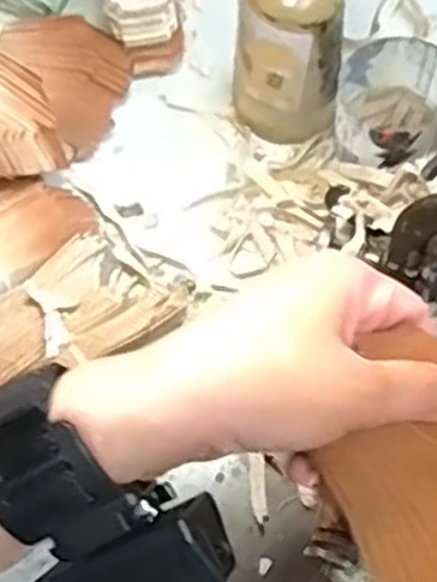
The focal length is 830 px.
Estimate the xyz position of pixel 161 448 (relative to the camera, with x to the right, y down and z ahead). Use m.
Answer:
(-0.018, 0.048, 0.254)

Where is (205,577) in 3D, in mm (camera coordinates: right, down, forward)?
(-5, 97, 273)

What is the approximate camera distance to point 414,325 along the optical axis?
0.993 feet

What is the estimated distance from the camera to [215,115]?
546 millimetres

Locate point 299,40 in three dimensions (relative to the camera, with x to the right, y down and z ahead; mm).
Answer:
(44, -129, 466)

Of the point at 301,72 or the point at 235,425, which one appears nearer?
the point at 235,425

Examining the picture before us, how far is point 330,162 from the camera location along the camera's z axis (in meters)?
0.524

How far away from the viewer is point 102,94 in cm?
52.2

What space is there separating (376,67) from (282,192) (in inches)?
3.65

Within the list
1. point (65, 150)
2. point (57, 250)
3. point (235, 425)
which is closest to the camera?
point (235, 425)

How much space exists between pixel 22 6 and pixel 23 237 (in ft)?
0.597

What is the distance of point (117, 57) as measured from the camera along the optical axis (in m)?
0.535

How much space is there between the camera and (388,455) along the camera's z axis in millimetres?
270

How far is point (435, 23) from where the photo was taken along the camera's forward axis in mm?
572

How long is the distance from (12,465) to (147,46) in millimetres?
346

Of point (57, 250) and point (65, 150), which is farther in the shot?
point (65, 150)

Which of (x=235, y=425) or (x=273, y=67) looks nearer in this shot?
(x=235, y=425)

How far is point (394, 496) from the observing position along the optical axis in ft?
0.875

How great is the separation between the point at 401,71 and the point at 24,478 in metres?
0.371

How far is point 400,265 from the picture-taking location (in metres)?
0.447

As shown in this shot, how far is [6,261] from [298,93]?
0.615 ft

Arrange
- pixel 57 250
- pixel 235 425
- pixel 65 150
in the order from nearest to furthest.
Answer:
pixel 235 425 → pixel 57 250 → pixel 65 150

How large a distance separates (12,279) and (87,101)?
12.6 cm
